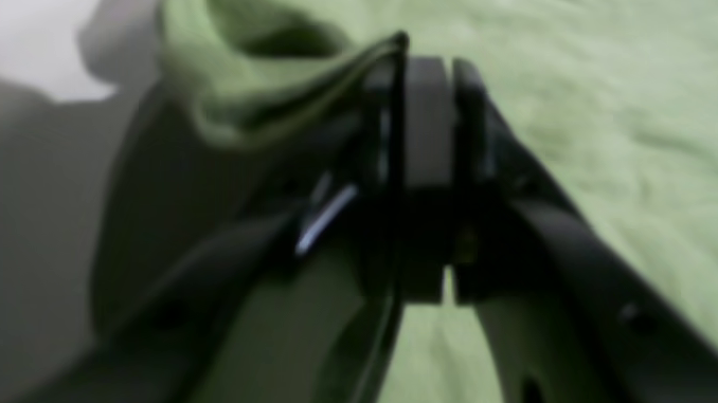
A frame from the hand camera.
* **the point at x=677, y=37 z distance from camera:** 8.4 in
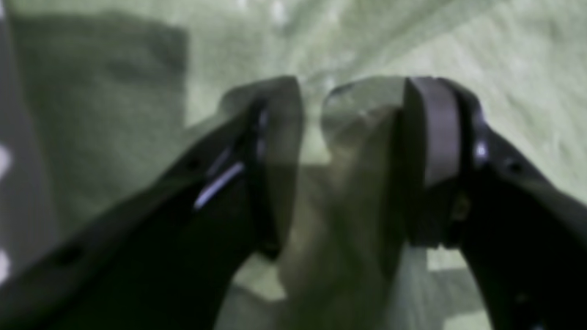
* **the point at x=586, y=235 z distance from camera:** 2.2 in
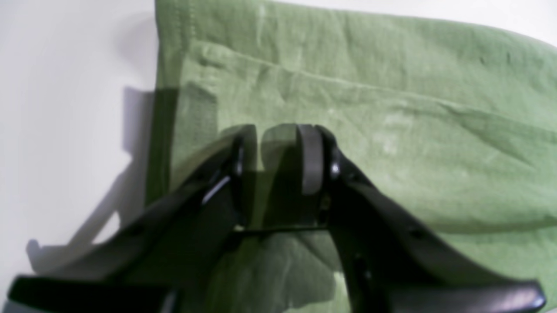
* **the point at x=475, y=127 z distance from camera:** 5.7 in
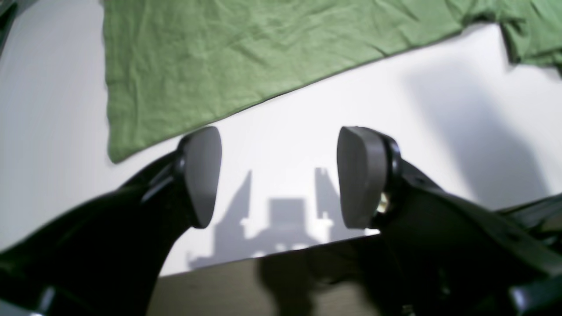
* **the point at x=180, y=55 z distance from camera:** 11.6 in
